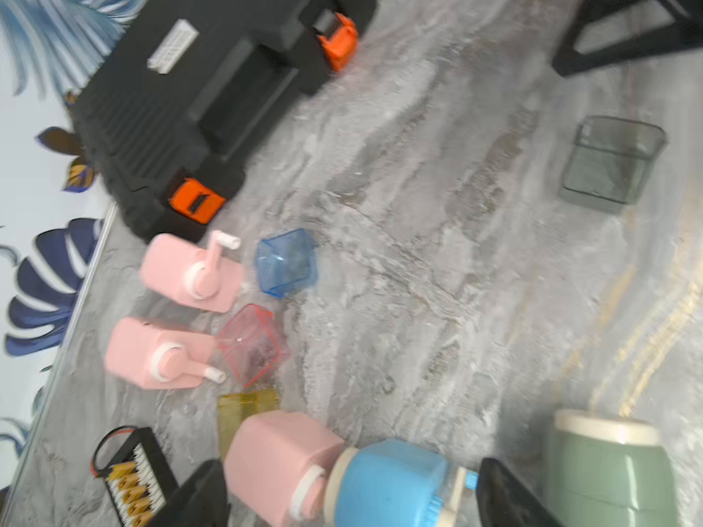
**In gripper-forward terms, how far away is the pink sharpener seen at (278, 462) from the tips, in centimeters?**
11.3

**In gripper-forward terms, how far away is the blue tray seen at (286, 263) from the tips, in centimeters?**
28.9

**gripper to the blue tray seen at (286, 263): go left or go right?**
left

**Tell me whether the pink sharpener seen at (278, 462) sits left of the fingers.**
yep

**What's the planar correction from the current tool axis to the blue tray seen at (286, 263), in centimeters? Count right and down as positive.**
(-7.2, 7.4)

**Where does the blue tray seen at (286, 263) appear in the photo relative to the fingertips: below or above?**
above

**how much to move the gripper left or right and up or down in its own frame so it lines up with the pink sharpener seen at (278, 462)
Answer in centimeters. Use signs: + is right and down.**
(-5.4, 14.1)

